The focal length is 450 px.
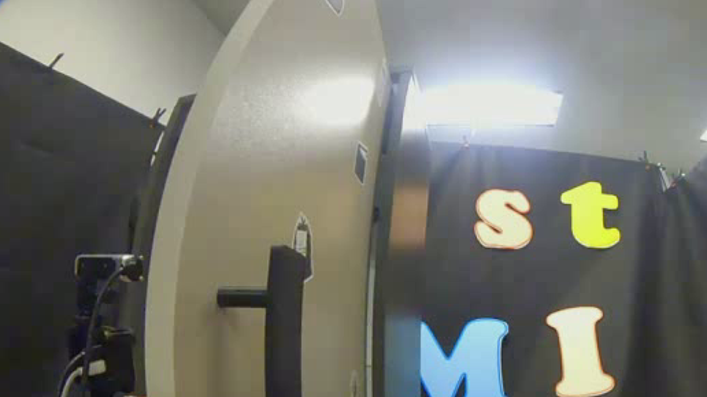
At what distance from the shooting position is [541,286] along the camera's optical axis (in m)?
1.20

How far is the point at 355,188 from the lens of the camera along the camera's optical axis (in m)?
0.45

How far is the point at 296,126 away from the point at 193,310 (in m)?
0.16

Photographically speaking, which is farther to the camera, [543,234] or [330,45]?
[543,234]

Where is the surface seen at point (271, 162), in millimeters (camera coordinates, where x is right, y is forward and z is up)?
(-47, 248, 25)

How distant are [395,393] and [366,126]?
36.0cm

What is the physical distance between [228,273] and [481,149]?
58.27 inches

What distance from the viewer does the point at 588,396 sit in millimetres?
946

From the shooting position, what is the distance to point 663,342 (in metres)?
0.92

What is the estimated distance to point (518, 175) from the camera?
4.822 ft

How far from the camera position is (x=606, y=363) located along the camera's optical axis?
99.0 cm

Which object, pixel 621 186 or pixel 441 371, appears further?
pixel 621 186

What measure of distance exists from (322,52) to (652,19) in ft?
8.58

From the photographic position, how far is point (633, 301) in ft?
3.55

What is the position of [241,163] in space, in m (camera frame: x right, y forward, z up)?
(-0.055, 0.211, 0.022)

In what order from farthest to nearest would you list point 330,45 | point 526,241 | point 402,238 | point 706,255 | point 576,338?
1. point 526,241
2. point 576,338
3. point 706,255
4. point 402,238
5. point 330,45

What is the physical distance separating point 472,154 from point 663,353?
101.3 centimetres

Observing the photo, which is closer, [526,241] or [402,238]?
[402,238]

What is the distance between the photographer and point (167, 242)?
157 millimetres

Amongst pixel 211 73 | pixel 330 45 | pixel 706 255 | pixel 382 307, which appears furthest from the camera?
pixel 706 255

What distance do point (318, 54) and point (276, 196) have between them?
0.432 feet

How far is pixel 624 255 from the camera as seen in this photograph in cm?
119.2

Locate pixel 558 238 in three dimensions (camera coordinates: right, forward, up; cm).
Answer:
(64.8, 128.8, -13.1)
